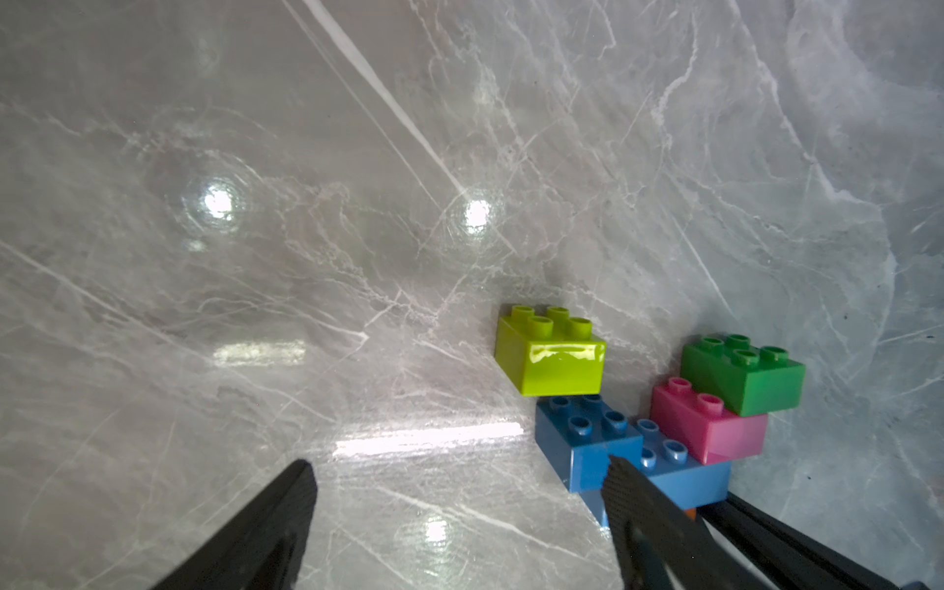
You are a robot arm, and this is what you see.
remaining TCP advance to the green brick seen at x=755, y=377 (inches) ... 1.8
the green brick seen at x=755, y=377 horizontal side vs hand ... right
